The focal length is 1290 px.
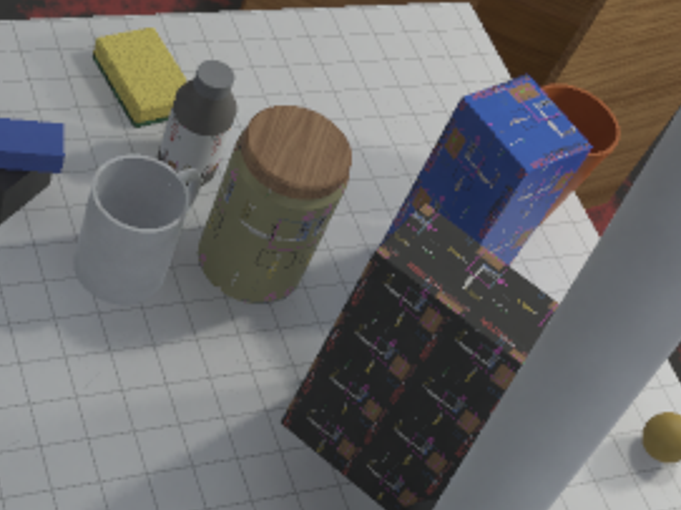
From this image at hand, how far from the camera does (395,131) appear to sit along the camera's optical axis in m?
1.175

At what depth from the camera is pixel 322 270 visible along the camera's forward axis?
1051mm

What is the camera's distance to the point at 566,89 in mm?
1110

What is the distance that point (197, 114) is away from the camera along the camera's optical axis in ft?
3.285

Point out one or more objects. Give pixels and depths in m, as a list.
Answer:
- sponge (139, 74): 1.086 m
- mug (126, 252): 0.919 m
- block (16, 144): 0.952 m
- box (418, 360): 0.823 m

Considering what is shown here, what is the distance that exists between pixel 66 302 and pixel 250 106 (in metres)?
0.277

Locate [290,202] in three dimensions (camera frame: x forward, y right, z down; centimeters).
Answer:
(91.2, -3.6, -3.7)

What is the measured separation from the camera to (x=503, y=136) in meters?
0.926

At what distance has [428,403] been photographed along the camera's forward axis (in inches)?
33.09

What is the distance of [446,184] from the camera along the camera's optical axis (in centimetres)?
98.2

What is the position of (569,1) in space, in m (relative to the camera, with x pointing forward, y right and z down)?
(2.005, 0.340, -0.380)

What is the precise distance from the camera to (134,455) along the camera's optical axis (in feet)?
2.938
